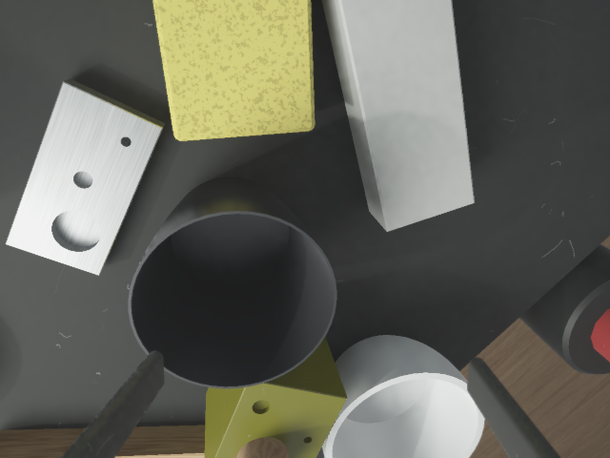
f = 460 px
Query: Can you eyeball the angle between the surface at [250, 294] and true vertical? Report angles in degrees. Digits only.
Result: 9
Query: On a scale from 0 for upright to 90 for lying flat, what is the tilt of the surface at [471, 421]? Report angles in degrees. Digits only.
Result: 1
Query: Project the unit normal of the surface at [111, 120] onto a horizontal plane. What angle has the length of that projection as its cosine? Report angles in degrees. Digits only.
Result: 90
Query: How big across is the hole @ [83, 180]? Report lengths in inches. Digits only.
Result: 0.4
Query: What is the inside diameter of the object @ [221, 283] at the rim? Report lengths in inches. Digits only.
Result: 3.4
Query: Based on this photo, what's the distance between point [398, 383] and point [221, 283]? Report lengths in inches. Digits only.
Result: 6.0
